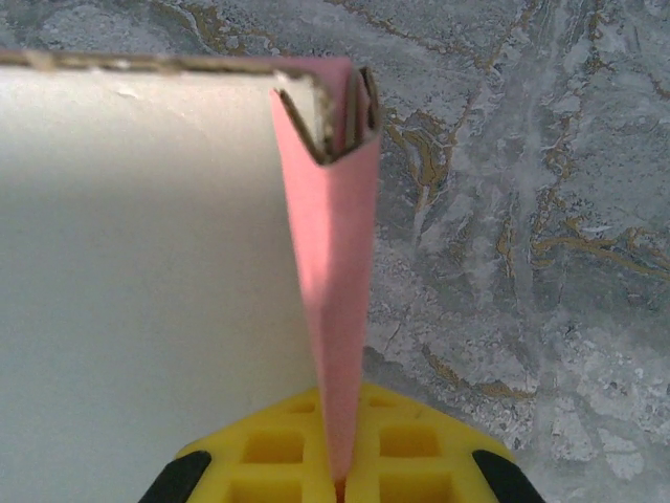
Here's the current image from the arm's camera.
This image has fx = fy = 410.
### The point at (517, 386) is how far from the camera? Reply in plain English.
Approximately 13.5 centimeters.

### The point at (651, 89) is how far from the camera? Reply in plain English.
Approximately 15.9 centimeters.

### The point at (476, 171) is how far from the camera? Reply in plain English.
Approximately 15.1 centimeters.

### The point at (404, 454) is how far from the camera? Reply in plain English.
Approximately 7.4 centimeters.

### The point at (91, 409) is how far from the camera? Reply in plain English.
Approximately 12.2 centimeters.

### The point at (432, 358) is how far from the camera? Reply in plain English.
Approximately 13.7 centimeters.

